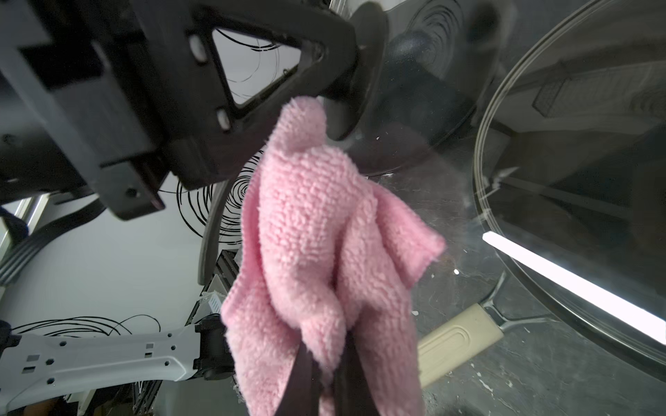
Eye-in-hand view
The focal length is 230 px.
Is the distance from the camera to the point at (123, 187) greater than the distance to the point at (304, 55)? Yes or no?
Answer: No
In this picture, how far from the camera is the point at (520, 351)? Measure in metres. No need to be exact.
Answer: 0.25 m
Which is nearer to us in this shot, the point at (573, 305) or the point at (83, 146)?
Answer: The point at (83, 146)
Find the distance between the point at (304, 55) and the point at (190, 269). Measure in metres. No need to be exact.
Answer: 0.70 m
What distance is the point at (211, 335) from the camera at? Measure in metres. No need to be exact.
Answer: 0.39 m
Can you estimate how far the point at (573, 305) is from the point at (211, 335)? Measure in metres. No need to be exact.
Answer: 0.45 m
Are the camera and the point at (190, 269) separated by more than 0.27 m? Yes or no?
Answer: Yes
Please compute the straight-line distance between the point at (520, 351) and the point at (83, 146). Measure in metres. No need to be exact.
Answer: 0.37 m
